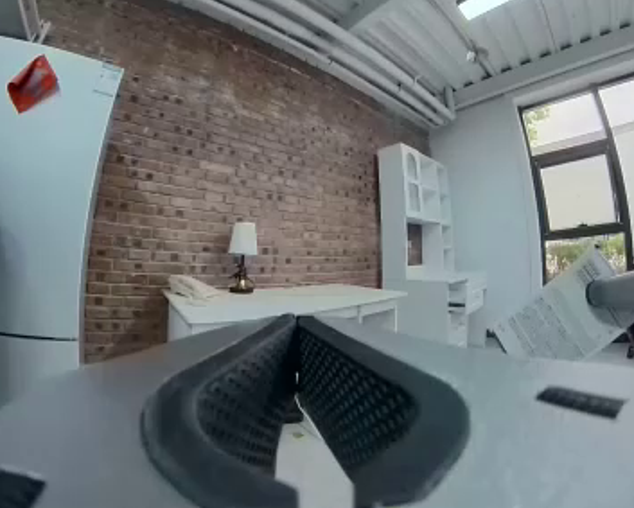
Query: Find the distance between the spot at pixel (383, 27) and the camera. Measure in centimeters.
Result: 180.0
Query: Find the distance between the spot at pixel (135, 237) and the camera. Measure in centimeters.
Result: 116.5
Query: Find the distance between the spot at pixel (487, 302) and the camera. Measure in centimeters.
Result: 276.6
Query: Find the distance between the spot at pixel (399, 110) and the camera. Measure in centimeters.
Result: 273.1
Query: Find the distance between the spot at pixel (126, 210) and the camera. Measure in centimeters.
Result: 112.3
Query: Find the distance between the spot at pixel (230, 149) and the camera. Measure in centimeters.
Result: 147.0
